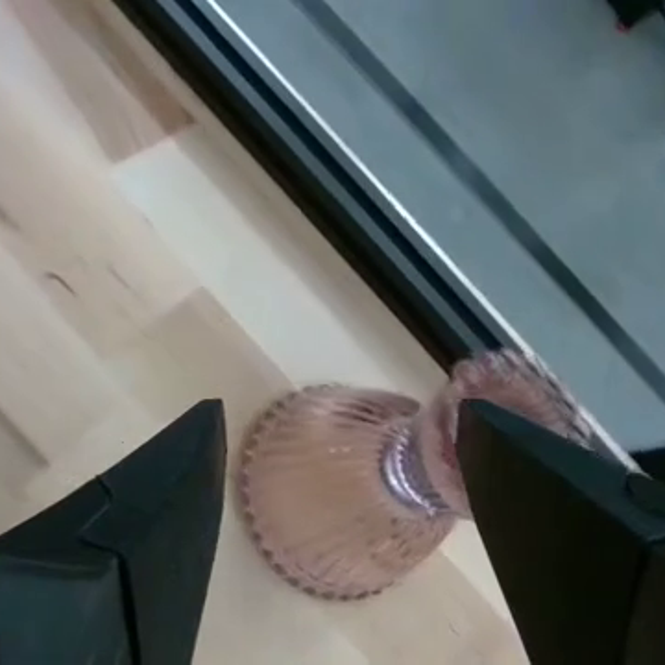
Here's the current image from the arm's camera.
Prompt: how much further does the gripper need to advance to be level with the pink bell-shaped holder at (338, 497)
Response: 1.7 in

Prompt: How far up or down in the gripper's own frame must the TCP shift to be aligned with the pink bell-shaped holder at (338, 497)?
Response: 1.8 in down

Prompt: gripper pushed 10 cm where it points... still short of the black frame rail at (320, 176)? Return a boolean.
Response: true

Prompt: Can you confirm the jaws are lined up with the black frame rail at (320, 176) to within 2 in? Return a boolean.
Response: true

